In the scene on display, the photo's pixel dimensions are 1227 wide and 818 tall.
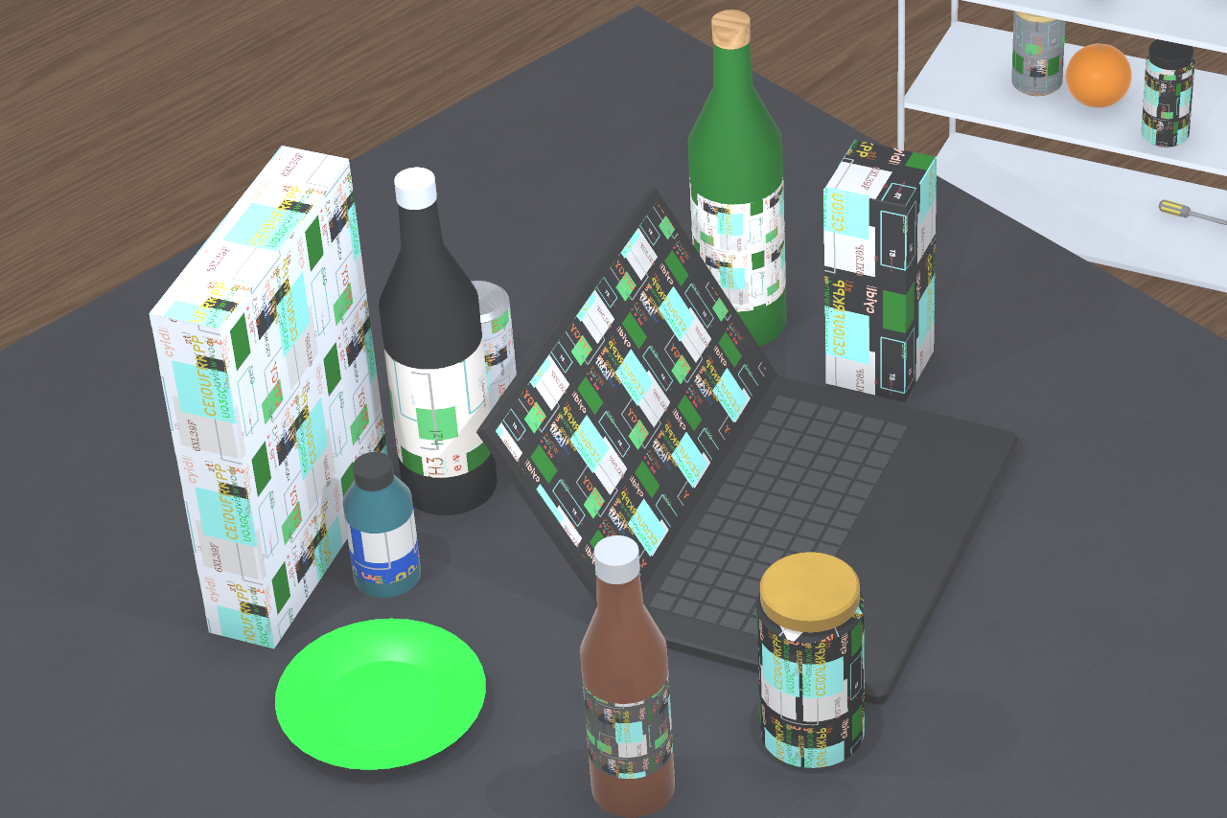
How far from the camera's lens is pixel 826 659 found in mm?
2233

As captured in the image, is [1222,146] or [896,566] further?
[1222,146]

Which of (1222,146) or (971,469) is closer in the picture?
(971,469)

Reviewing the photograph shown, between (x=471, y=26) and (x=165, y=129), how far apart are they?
48.6 cm

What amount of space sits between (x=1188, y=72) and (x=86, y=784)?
6.958 ft

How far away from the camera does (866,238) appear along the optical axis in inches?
99.20

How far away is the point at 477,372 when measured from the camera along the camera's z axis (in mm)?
2468

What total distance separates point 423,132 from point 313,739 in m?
0.78

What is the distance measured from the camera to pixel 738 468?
2543mm

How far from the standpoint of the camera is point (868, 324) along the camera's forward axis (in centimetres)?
257.5

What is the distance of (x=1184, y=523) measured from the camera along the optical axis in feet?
8.15

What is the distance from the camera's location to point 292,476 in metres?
2.40

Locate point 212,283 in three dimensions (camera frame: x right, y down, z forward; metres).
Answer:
(-0.283, -0.089, 2.269)

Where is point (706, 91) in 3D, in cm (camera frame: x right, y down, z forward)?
(8.5, -29.3, 296.3)

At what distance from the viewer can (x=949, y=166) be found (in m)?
4.39

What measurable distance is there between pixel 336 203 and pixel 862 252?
1.414ft

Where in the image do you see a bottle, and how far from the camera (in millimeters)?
(381, 529), 2423 millimeters

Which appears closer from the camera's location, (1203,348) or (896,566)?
(896,566)
